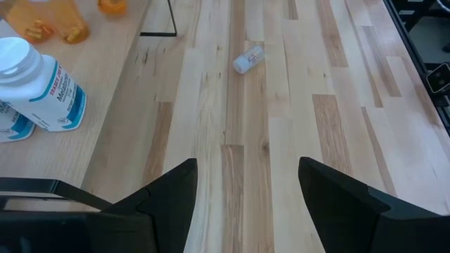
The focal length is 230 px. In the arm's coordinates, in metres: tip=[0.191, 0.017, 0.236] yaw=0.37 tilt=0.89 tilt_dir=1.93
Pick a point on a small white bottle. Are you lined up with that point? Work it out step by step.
Small white bottle: at (249, 59)
Where the gripper would land if it went straight down: (233, 233)
Offset right in the image ≈ 0.037 m
Offset up in the image ≈ 0.326 m
Image right, in the arm's axes = (cos(yaw), sin(yaw)) = (cos(0.37), sin(0.37)) = (0.932, 0.362)
Image up, in the arm's axes = (-sin(yaw), cos(yaw)) = (-0.362, 0.932)
Move = offset right × image right + offset up × image up = 0.037 × (0.932, 0.362) + 0.326 × (-0.362, 0.932) = (-0.084, 0.317) m
Target = tip + move = (0.191, 0.017) + (-0.084, 0.317) = (0.107, 0.334) m
Distance to move = √((-0.084)² + 0.317²) = 0.328 m
Lined up (within 0.02 m)? 0.328 ≥ 0.02, so no
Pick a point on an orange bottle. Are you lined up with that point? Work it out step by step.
Orange bottle: at (17, 13)
Where the gripper would land if it went straight down: (233, 233)
Offset right in the image ≈ -0.256 m
Offset up in the image ≈ 0.215 m
Image right, in the arm's axes = (cos(yaw), sin(yaw)) = (cos(0.37), sin(0.37)) = (0.932, 0.362)
Image up, in the arm's axes = (-sin(yaw), cos(yaw)) = (-0.362, 0.932)
Move = offset right × image right + offset up × image up = -0.256 × (0.932, 0.362) + 0.215 × (-0.362, 0.932) = (-0.316, 0.108) m
Target = tip + move = (0.191, 0.017) + (-0.316, 0.108) = (-0.125, 0.125) m
Distance to move = √((-0.316)² + 0.108²) = 0.334 m
Lined up (within 0.02 m)? 0.334 ≥ 0.02, so no
